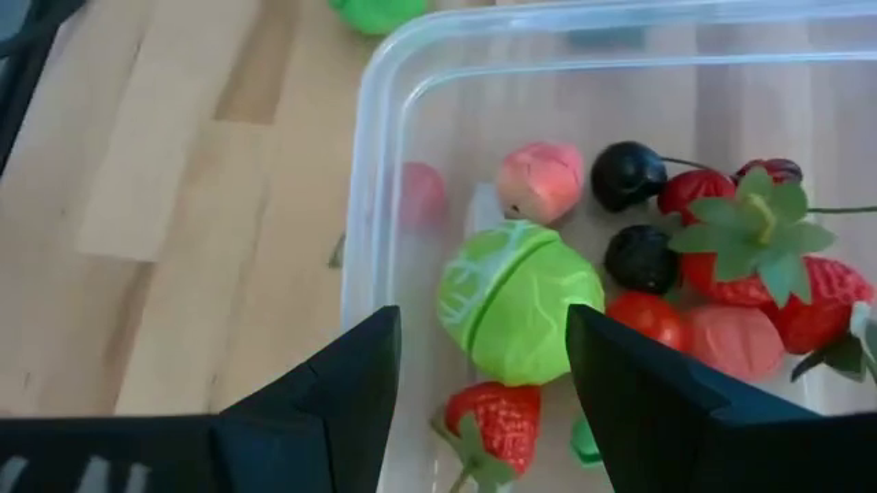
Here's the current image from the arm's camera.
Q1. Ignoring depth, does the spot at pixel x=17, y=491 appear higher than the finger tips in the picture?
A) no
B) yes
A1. A)

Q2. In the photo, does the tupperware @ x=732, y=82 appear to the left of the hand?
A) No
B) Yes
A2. A)

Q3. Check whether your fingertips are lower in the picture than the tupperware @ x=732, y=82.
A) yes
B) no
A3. A)

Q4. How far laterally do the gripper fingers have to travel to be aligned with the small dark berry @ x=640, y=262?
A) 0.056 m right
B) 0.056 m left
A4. A)

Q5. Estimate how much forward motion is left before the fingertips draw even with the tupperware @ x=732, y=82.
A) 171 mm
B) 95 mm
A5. B)

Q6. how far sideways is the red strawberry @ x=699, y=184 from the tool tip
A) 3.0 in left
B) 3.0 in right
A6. B)

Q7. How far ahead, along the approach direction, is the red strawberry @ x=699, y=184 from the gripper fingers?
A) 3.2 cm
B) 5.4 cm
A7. B)

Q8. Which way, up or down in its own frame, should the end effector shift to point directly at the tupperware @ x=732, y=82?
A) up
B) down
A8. A)

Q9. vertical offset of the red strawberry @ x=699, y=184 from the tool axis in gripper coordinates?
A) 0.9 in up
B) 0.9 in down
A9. A)

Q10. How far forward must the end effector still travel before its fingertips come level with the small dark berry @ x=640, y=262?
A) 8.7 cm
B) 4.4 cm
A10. B)

